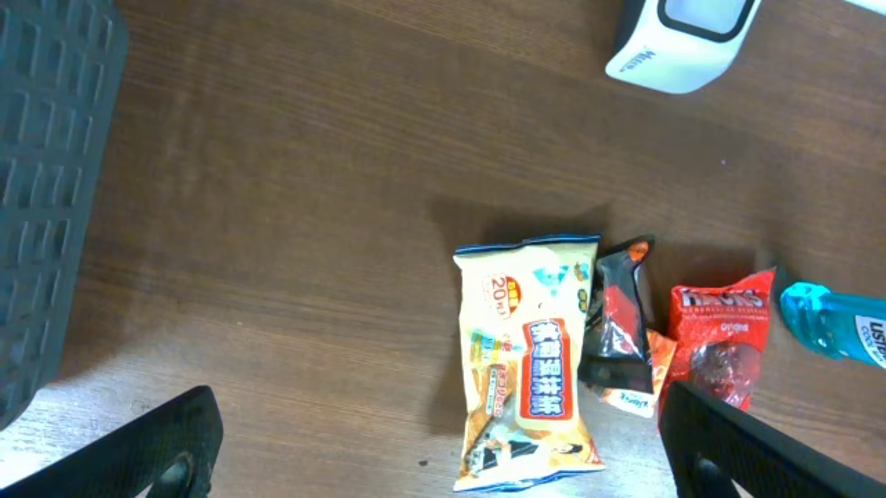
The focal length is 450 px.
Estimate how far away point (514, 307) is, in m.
0.38
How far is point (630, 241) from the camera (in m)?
0.41
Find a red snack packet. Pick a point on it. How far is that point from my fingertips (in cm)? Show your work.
Where the fingertips would meet: at (440, 409), depth ≈ 9.5 cm
Red snack packet: at (717, 316), depth ≈ 40.0 cm
Forward = object depth - fingertip depth = 40.0 - 9.5 = 30.5 cm
Right of the fingertips ≈ 24.6 cm
Down from the fingertips ≈ 2.5 cm
Straight-line distance = √(forward² + right² + down²) = √(30.5² + 24.6² + 2.5²) = 39.3 cm
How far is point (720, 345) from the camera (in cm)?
40.3
